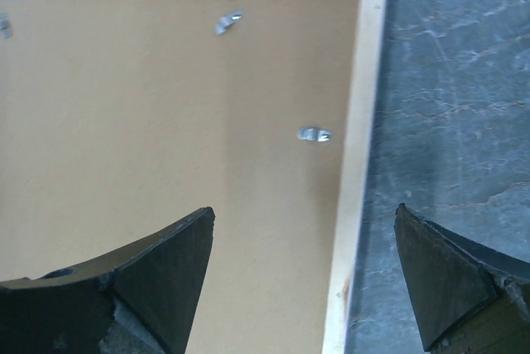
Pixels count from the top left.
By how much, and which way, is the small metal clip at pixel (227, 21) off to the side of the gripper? My estimate is 0.056 meters to the left.
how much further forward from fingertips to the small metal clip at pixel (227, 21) 0.150 meters along the approach axis.
